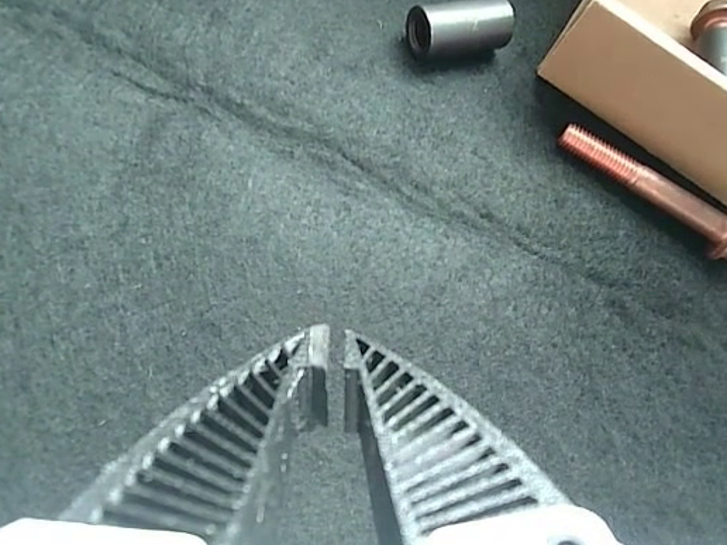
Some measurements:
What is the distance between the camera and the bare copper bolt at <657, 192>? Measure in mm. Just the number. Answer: 220
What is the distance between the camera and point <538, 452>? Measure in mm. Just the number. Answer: 187
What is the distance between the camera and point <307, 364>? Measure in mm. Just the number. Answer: 121
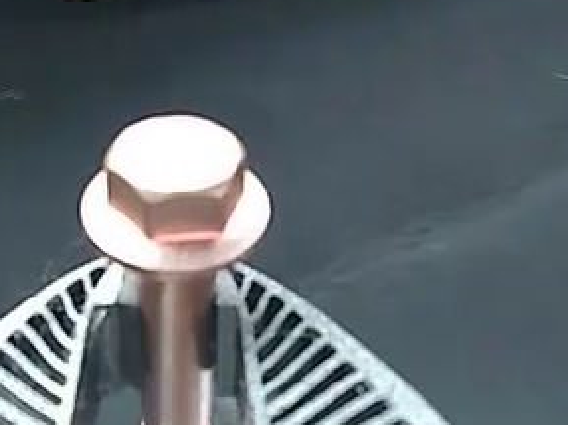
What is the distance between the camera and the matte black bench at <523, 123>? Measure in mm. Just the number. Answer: 561
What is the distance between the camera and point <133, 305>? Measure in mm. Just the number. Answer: 122
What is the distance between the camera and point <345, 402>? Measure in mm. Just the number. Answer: 102
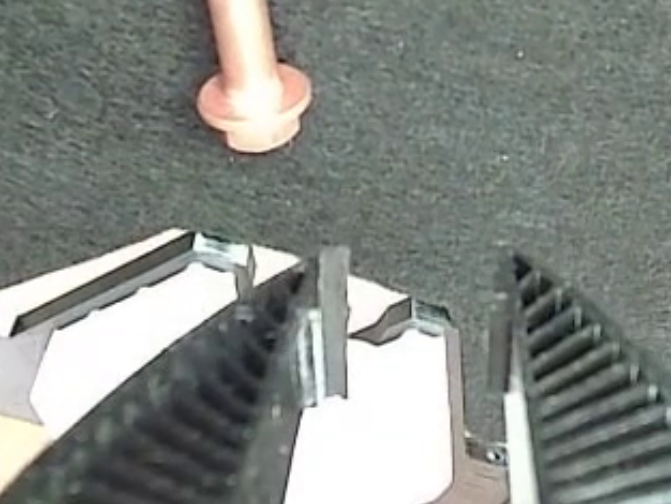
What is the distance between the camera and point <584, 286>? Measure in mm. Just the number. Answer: 212
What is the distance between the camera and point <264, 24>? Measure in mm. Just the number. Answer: 165
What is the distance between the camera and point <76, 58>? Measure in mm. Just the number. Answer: 186
